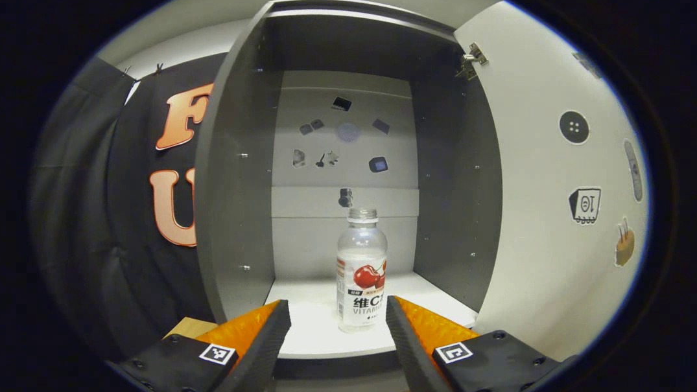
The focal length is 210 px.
> Let me check the distance from the red-fruit label at (362, 274) to the white cabinet shelf at (311, 335). (in cm) No need to be exact. Don't use digits.
Thirteen centimetres
> distance camera the white cabinet shelf at (311, 335)
(in cm) No need to be exact. Don't use digits.
Twenty-two centimetres
> How much distance separates the camera from the red-fruit label at (362, 274) in cm? No need to be exact. Don't use digits.
Twenty-two centimetres
> How far away does the surface at (382, 246) sit from the point where this was shot in cm? No need to be exact. Don't use digits.
Twenty-four centimetres
> What depth would a depth sensor at the camera report for the surface at (160, 248) in cm? No need to be exact. Don't use digits.
Fifty-three centimetres
> Using depth, how far is the surface at (382, 246) from the surface at (302, 290) in cm? No need to be exact. Don't use digits.
Twenty-five centimetres
